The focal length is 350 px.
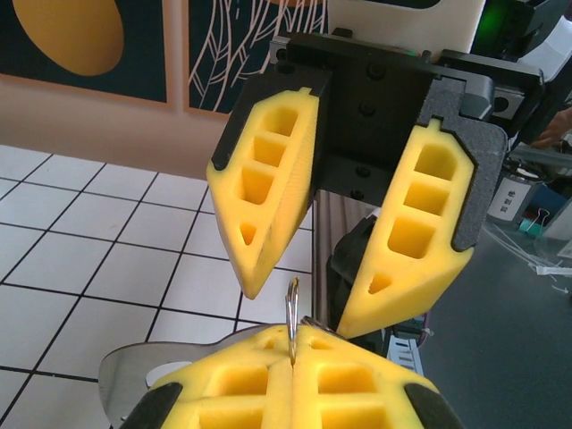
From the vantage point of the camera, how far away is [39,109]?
0.681m

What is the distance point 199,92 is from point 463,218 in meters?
0.629

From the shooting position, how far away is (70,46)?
0.610 meters

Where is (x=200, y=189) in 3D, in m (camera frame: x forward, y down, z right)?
(0.653, -0.049, -0.154)

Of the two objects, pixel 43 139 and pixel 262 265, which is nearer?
pixel 262 265

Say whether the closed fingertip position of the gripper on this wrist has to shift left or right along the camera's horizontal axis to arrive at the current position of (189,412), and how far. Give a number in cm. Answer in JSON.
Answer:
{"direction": "left", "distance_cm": 1.7}

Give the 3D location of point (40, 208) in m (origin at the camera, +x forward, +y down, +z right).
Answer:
(0.549, -0.012, -0.382)

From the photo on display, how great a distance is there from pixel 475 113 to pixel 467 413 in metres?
0.430

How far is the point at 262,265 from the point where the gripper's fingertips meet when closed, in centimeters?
2.3

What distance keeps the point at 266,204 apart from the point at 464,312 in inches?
20.66

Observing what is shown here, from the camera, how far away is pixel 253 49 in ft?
1.946

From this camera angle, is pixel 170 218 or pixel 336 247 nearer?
pixel 336 247

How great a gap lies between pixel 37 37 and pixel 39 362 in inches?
21.43

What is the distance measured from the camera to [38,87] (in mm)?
656

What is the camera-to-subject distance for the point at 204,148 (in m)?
0.708

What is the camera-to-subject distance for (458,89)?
110 mm

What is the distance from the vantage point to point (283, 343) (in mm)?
80

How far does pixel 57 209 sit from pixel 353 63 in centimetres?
57.8

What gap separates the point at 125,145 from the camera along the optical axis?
2.332ft

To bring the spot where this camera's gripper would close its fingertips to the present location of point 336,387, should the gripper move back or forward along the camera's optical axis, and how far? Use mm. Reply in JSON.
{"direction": "back", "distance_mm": 20}

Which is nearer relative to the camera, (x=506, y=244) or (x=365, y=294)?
(x=365, y=294)

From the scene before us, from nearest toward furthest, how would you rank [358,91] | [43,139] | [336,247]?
[358,91]
[336,247]
[43,139]

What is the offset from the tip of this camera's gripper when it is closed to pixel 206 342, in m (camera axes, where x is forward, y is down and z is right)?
(0.331, 0.118, -0.095)

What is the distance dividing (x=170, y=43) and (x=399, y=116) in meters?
0.582

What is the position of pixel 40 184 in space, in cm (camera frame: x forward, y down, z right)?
(59.3, -5.4, -41.3)

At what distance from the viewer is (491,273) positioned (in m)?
0.602

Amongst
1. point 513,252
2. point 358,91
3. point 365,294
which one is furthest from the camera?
point 513,252
